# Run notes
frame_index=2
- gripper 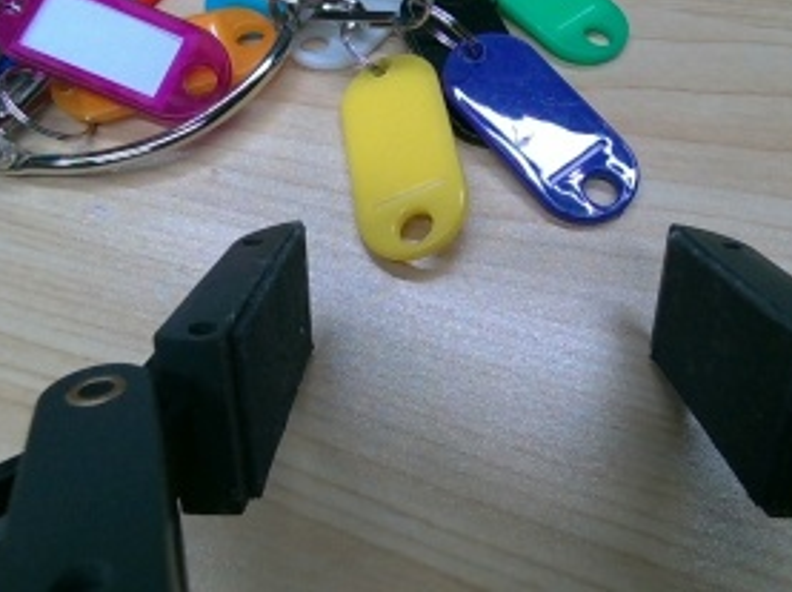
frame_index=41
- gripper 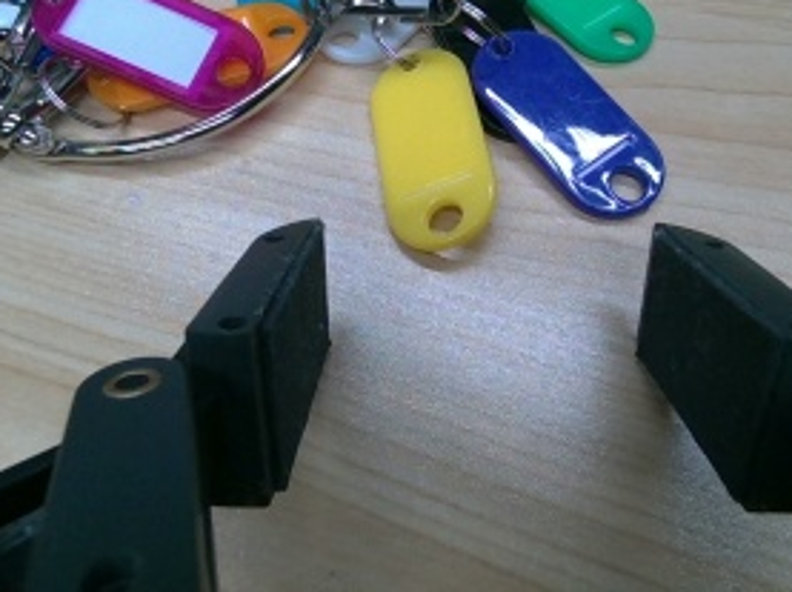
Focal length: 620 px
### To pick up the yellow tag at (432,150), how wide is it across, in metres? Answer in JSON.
{"value_m": 0.021}

